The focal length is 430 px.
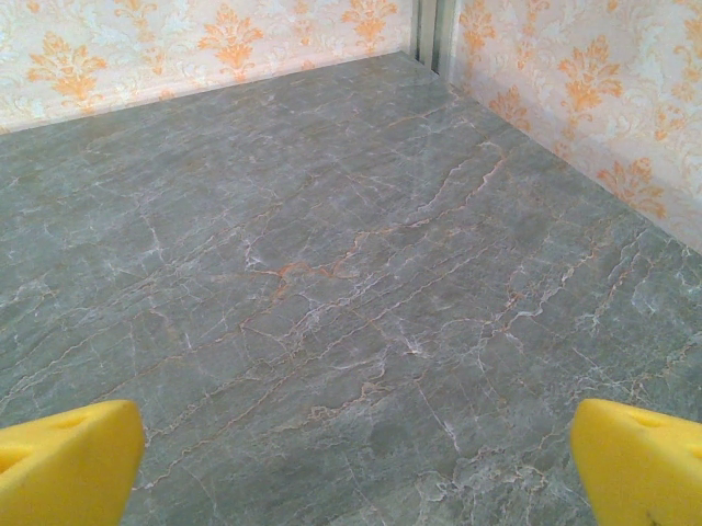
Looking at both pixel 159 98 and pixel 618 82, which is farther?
pixel 159 98

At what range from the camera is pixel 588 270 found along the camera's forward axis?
8.85 inches

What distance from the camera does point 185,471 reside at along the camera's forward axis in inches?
6.34

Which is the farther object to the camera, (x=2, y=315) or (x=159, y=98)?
(x=159, y=98)

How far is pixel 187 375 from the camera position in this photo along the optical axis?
19.0 centimetres

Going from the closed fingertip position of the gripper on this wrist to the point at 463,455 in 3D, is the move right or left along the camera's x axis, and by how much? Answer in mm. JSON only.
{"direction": "right", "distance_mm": 40}

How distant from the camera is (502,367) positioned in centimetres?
18.7

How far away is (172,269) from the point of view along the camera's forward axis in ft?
0.78

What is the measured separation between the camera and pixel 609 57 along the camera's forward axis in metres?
0.30

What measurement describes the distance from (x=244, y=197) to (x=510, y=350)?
188mm

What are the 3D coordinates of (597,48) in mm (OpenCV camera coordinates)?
(175, -152, 307)

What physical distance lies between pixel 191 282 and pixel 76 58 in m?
0.27

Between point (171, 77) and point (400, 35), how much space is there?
242 millimetres

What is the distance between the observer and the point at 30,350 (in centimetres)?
20.3

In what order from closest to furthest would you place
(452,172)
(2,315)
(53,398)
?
(53,398) → (2,315) → (452,172)

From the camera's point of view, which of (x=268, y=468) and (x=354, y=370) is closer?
(x=268, y=468)

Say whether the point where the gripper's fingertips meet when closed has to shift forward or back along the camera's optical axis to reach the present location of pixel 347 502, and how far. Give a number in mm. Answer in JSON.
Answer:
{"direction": "forward", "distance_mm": 58}

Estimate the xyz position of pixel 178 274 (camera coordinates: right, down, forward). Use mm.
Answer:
(-97, 8, 235)

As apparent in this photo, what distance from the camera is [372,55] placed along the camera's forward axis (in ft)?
1.51

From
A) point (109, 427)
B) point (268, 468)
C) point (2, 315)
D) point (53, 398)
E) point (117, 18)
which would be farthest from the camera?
point (117, 18)

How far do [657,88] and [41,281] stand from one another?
393 millimetres

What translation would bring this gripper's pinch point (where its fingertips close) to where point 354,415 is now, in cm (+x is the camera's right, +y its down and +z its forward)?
(-0.1, 2.8, 8.1)

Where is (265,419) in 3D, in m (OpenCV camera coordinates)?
(-0.037, 0.065, 0.174)

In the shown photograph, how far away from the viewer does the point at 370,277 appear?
227 millimetres

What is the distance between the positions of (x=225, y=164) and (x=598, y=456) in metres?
0.29

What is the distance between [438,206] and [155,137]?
0.24 metres

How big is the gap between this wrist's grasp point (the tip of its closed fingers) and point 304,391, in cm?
9.4
